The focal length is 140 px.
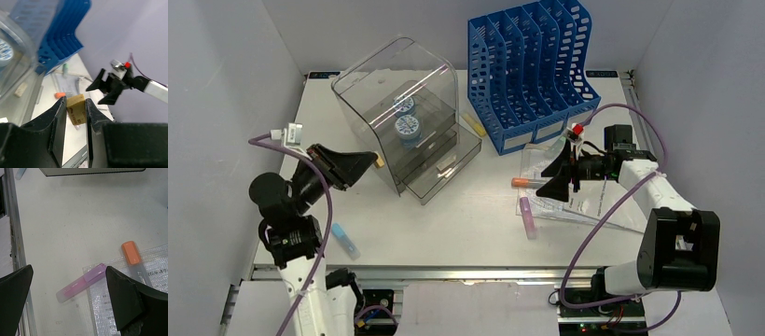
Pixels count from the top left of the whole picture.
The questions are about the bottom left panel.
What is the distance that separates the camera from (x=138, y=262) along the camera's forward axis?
9.18 inches

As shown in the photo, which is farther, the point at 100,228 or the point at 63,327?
the point at 100,228

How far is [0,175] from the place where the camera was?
0.563 meters

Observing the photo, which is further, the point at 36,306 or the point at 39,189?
the point at 39,189

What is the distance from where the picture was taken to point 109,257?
27.3 cm

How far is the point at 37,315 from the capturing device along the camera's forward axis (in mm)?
290

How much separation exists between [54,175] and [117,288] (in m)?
0.323

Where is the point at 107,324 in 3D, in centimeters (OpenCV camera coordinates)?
(3.9, 12.4, 23.3)

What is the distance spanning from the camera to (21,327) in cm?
29.5

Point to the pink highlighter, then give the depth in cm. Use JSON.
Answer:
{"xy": [81, 282], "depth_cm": 26.0}

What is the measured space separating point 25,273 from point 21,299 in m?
0.024

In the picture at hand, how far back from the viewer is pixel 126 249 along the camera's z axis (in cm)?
24.6

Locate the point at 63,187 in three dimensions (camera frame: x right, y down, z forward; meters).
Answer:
(-0.060, -0.183, 0.389)

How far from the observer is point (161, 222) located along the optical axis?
10.20 inches

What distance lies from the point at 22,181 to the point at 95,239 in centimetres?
38.7

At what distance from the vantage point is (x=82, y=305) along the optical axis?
0.860 feet

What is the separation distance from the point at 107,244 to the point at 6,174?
1.794ft

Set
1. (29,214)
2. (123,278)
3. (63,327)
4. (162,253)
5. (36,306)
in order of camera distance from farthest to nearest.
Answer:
1. (29,214)
2. (36,306)
3. (63,327)
4. (162,253)
5. (123,278)
